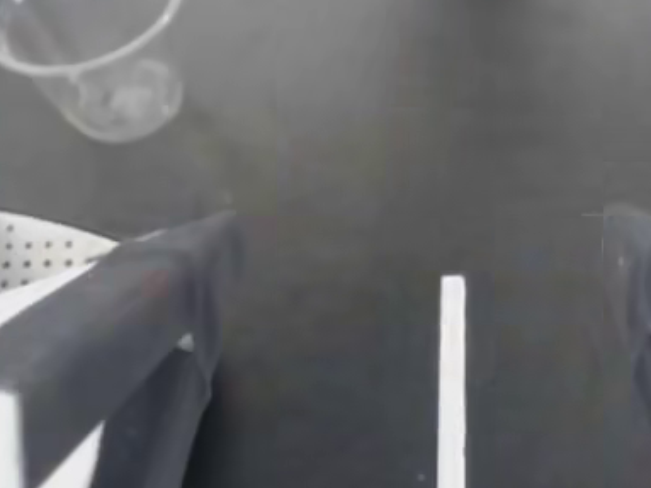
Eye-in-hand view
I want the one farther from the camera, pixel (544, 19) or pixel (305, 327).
pixel (544, 19)
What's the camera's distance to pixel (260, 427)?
42.7 centimetres
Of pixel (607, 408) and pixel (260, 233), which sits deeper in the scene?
pixel (260, 233)
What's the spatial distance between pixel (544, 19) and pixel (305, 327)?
19.7 centimetres
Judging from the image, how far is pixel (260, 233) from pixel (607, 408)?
16.5 centimetres
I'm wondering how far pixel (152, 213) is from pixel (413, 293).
12.6 centimetres
